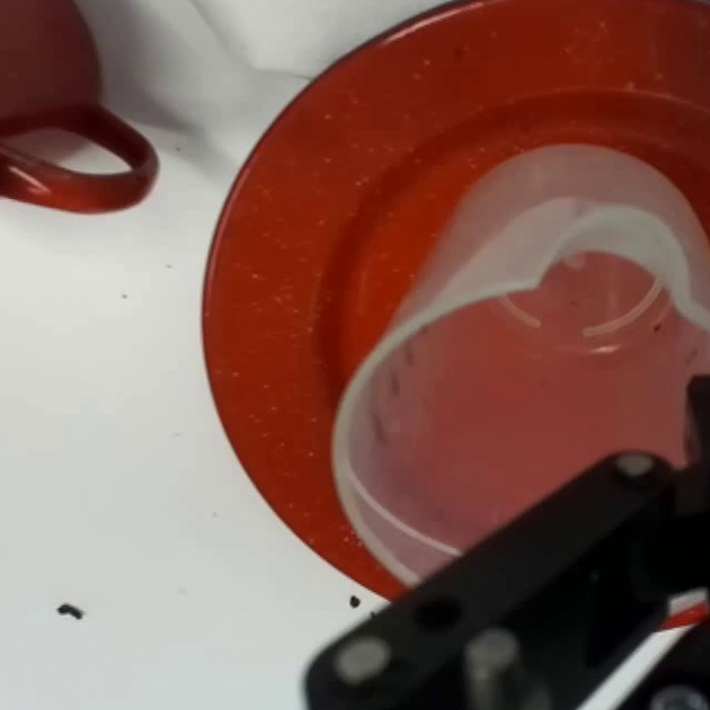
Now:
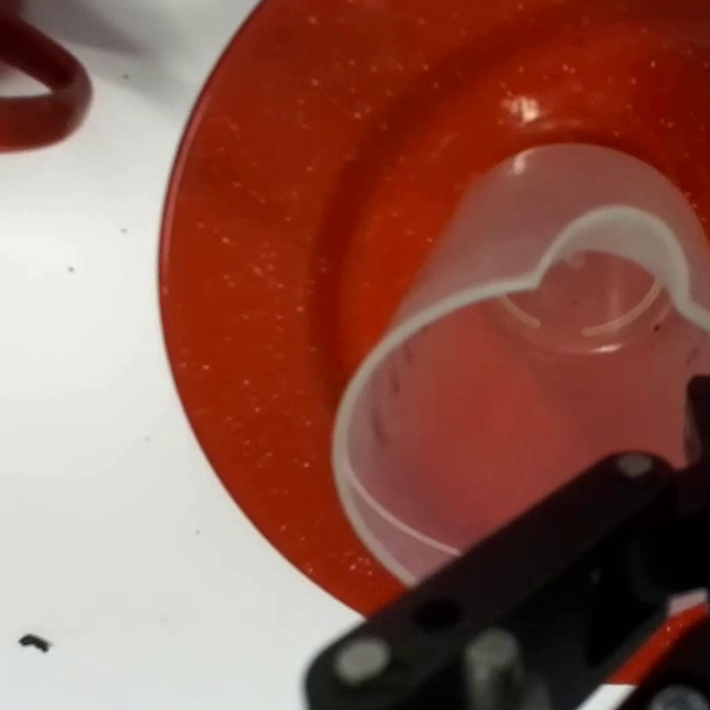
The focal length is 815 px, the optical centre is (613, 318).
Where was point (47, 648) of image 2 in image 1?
[81, 616]
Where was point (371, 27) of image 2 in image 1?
[371, 121]
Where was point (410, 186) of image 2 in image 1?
[397, 235]
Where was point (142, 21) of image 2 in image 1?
[194, 109]
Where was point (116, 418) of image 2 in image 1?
[153, 417]
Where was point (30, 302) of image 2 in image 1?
[91, 322]
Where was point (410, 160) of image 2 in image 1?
[397, 215]
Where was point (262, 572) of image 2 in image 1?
[267, 549]
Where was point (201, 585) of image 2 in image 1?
[216, 559]
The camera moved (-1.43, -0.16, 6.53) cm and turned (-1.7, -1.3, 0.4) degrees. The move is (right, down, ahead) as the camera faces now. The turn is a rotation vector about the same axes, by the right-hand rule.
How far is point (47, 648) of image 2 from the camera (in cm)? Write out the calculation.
Same point in image 1: (81, 616)
Lens distortion: small
With the camera's turn undone = (81, 616) rotated by (1.7, 1.3, -0.4) degrees = (114, 588)
Parallax in x = 114 - 47 = 67 px
Pixels from centre = 114 - 613 = -499 px
Depth = (focal length * move right - pixels from centre * move ahead) / parallax = (815 * (-1.43) - (-499) * 6.53) / 67 = (-1165.45 - (-3258.47)) / 67 = 2093.02 / 67 = 31.2 cm
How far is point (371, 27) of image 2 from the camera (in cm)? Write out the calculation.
Same point in image 1: (371, 121)
Lens distortion: small
With the camera's turn undone = (371, 121) rotated by (1.7, 1.3, -0.4) degrees = (388, 98)
Parallax in y = 98 - 27 = 71 px
Pixels from centre = 98 - 318 = -220 px
Depth = (focal length * move down - pixels from centre * move ahead) / parallax = (815 * (-0.16) - (-220) * 6.53) / 71 = (-130.4 - (-1436.6)) / 71 = 1306.2 / 71 = 18.4 cm
